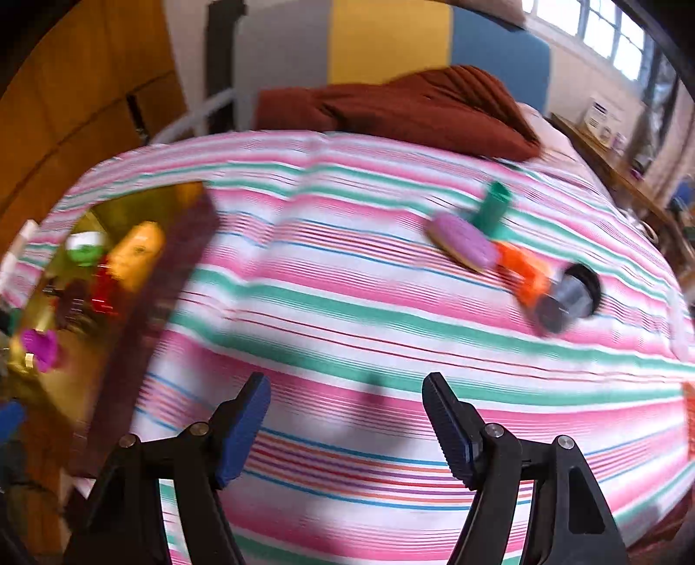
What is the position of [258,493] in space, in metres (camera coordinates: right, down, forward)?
(-0.051, 0.112, 0.123)

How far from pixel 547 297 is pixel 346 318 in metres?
0.164

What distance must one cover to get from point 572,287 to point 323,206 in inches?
9.50

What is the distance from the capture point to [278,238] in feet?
0.747

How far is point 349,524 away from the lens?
11.5 cm

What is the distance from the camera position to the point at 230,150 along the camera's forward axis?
33.1cm

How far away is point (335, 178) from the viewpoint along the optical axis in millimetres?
272

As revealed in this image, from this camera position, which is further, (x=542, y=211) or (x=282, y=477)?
(x=542, y=211)

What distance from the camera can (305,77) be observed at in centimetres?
62.6

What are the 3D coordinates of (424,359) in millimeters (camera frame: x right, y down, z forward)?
(52, 37, 172)

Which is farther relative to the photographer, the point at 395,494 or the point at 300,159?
the point at 300,159

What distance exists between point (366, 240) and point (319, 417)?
0.148 meters

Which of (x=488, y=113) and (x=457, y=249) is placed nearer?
(x=457, y=249)

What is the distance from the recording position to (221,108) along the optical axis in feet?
2.372

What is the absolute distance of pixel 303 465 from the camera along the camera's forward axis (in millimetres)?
134

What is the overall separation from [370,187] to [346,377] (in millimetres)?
202

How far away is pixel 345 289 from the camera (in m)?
0.199

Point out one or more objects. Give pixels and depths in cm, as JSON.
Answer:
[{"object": "flat purple-topped disc", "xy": [463, 241], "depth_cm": 20.5}, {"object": "striped bedsheet", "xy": [348, 278], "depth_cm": 20.4}, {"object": "grey-black cylindrical cap", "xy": [565, 300], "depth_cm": 16.0}, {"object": "green plastic cylinder", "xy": [493, 209], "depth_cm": 20.6}]
